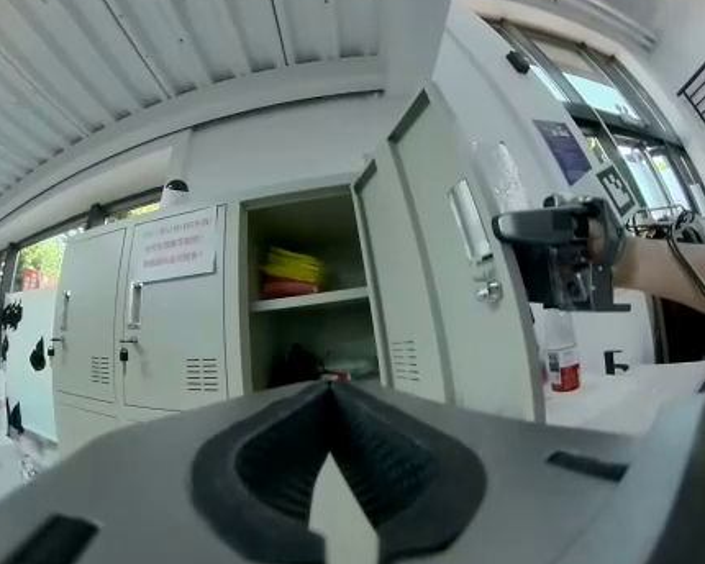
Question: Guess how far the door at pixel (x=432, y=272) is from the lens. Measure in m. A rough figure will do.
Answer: 0.31

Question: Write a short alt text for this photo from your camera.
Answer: A wide-angle view past a dark gripper shows a row of pale metal lockers, one of them standing open.

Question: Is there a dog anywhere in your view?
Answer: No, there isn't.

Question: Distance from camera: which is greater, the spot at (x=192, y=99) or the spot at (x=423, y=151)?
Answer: spot at (x=192, y=99)

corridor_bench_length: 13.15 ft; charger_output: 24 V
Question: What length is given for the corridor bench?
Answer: The corridor bench is listed as 13.15 ft long.

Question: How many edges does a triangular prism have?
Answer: A triangular prism has nine edges.

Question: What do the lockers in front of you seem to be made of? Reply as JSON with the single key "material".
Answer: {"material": "painted metal"}

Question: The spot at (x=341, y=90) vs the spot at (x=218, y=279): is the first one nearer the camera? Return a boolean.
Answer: False

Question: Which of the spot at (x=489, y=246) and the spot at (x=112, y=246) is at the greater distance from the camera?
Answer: spot at (x=112, y=246)

